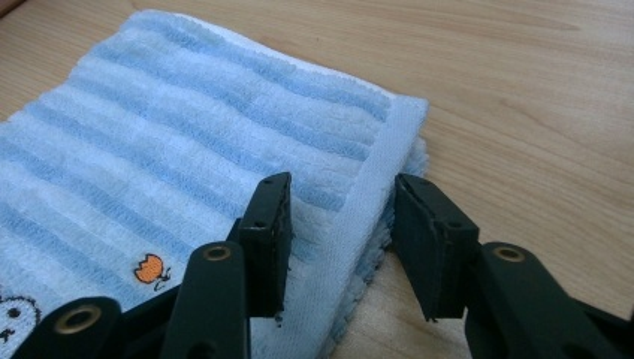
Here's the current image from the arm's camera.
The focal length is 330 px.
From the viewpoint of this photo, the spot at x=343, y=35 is 162 mm away.
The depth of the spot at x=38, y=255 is 100 mm.
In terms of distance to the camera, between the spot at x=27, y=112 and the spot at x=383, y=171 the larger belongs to the spot at x=27, y=112.
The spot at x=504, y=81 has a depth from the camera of 140 mm.
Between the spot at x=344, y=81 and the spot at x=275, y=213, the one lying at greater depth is the spot at x=344, y=81.
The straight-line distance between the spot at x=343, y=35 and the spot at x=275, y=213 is 123 mm.
